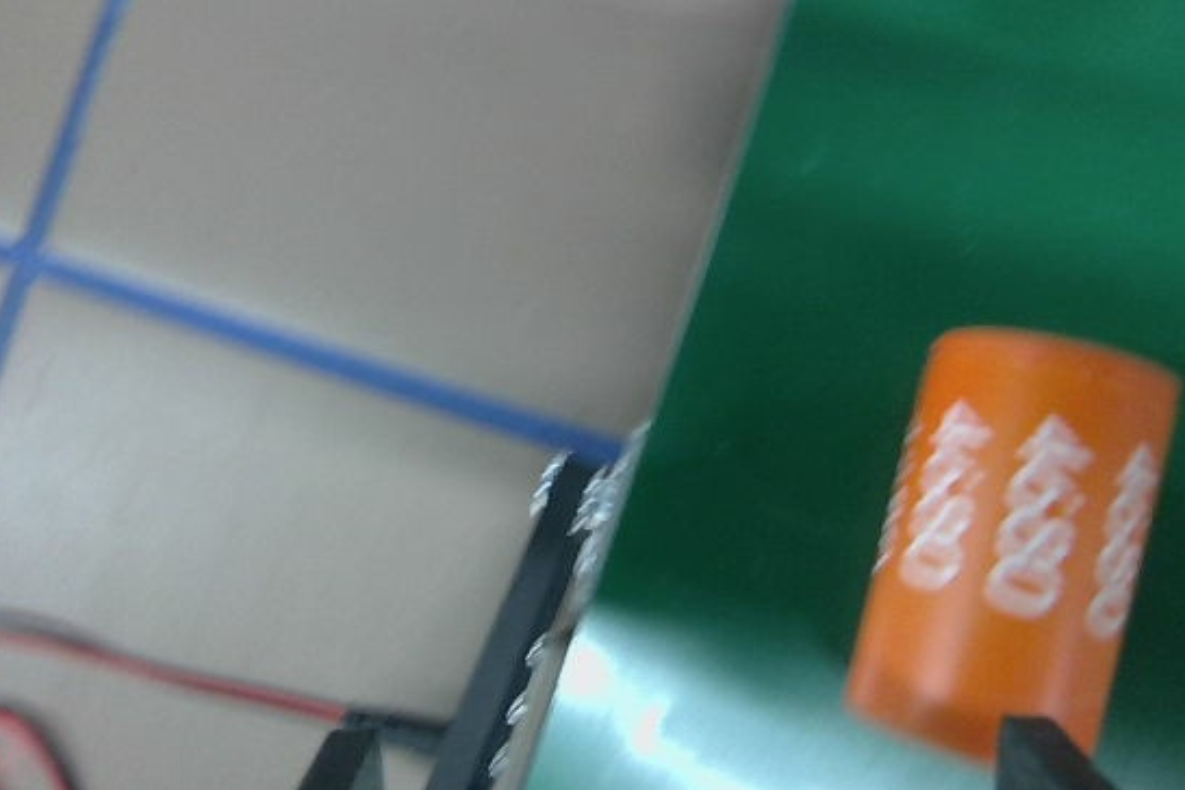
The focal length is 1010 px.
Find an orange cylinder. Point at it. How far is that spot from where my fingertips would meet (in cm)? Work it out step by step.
Where the fingertips would meet: pixel (680, 746), depth ≈ 16.0 cm
Orange cylinder: pixel (1034, 459), depth ≈ 18.8 cm
Forward = object depth − fingertip depth = 18.8 − 16.0 = 2.8 cm
Right of the fingertips ≈ 6.8 cm
Down from the fingertips ≈ -4.4 cm
Total distance = √(forward² + right² + down²) = √(2.8² + 6.8² + (-4.4)²) = 8.6 cm
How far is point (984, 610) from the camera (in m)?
0.19
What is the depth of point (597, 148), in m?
0.33
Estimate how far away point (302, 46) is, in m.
0.35
